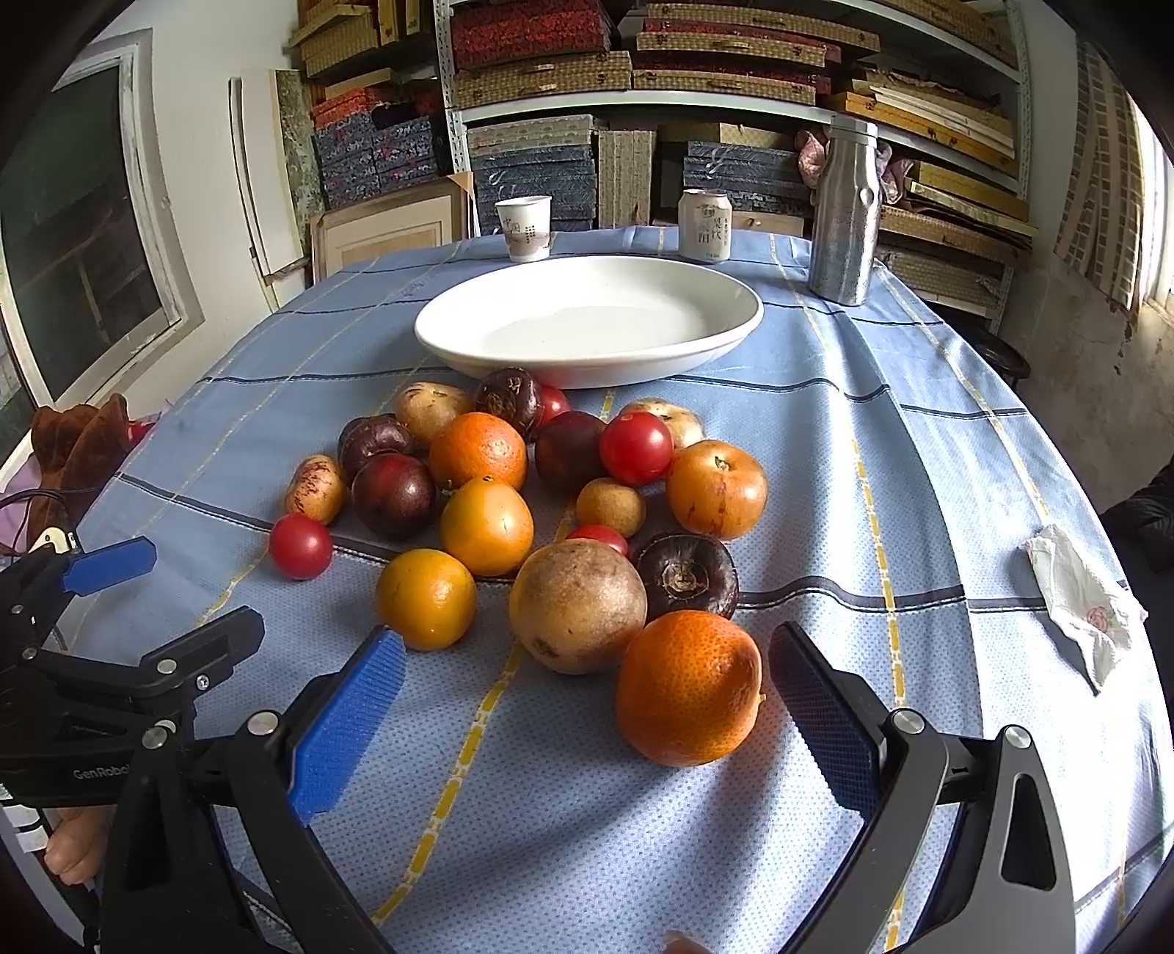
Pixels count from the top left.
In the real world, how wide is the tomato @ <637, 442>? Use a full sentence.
The true width of the tomato @ <637, 442> is 3.0 centimeters.
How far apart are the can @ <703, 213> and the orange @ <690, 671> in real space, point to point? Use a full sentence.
Going straight from the can @ <703, 213> to the orange @ <690, 671> covers 50.9 centimeters.
